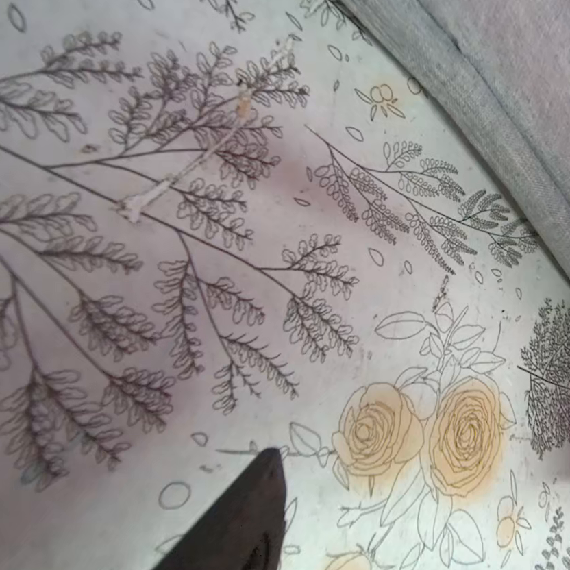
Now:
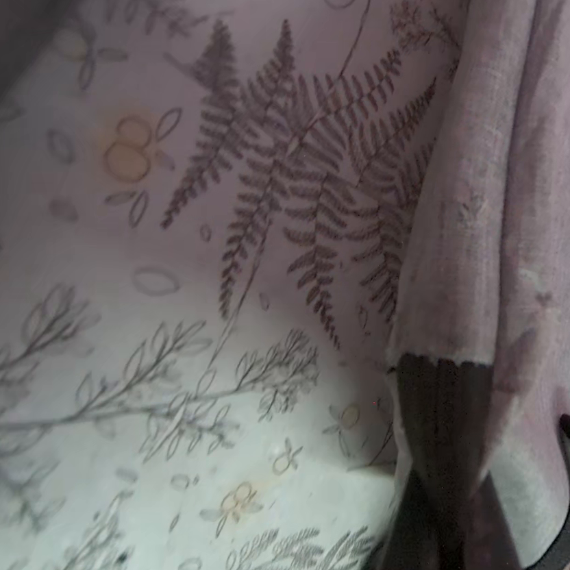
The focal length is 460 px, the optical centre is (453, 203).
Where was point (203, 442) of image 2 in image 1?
[354, 29]
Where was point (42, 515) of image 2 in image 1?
[248, 20]
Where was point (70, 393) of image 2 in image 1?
out of view
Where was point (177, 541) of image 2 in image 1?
[348, 104]
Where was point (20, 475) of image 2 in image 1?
out of view
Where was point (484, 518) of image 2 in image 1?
on the gripper
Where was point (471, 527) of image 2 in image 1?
on the gripper
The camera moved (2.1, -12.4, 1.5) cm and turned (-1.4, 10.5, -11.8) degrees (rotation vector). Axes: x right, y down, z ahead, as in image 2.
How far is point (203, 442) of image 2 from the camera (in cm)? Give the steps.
Same point in image 1: (354, 29)
Lens distortion: small, but non-square pixels can throw off triangulation
Depth ~ 12.3 cm
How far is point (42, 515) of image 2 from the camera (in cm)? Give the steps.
Same point in image 1: (248, 20)
Lens distortion: small, but non-square pixels can throw off triangulation
Depth ~ 9.7 cm
